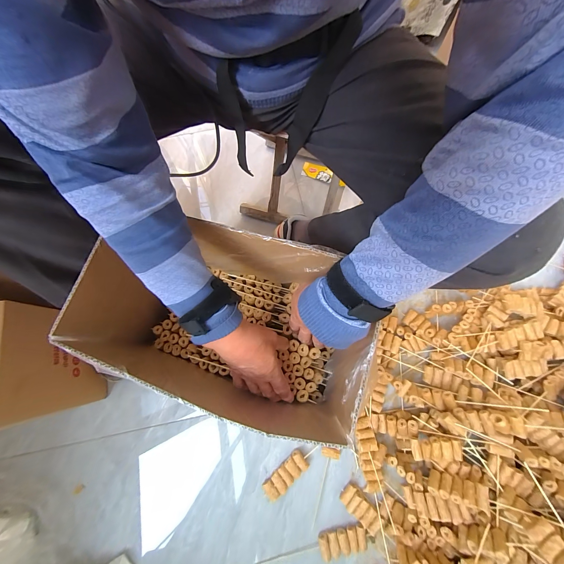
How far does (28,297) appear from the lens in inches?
18.37

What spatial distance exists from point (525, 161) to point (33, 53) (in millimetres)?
306

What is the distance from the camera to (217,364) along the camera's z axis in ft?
1.52

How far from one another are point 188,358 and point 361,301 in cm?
38.0

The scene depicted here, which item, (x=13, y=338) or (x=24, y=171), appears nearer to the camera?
(x=24, y=171)

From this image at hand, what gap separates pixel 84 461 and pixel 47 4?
73.5cm

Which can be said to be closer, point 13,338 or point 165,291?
point 165,291

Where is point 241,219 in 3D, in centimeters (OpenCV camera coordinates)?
(-11.5, -17.9, 73.4)

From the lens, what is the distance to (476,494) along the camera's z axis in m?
0.45

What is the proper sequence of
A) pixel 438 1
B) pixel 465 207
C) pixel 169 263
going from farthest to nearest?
pixel 438 1, pixel 169 263, pixel 465 207

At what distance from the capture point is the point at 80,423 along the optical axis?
22.88 inches

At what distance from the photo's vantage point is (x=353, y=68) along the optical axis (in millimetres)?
316

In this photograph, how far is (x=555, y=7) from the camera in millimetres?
113

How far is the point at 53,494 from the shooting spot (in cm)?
53.0

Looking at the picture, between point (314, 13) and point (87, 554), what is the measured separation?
906 millimetres

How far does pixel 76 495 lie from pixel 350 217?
76.9cm

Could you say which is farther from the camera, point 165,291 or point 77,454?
point 77,454

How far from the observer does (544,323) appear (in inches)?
22.19

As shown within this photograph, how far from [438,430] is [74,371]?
0.74 m

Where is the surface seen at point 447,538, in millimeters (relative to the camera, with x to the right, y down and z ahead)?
(299, 466, 468)

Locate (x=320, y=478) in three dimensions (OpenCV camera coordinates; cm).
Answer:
(8.1, 40.9, 53.6)

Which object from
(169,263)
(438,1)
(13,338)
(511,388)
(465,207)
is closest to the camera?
(465,207)

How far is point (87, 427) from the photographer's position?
576 millimetres
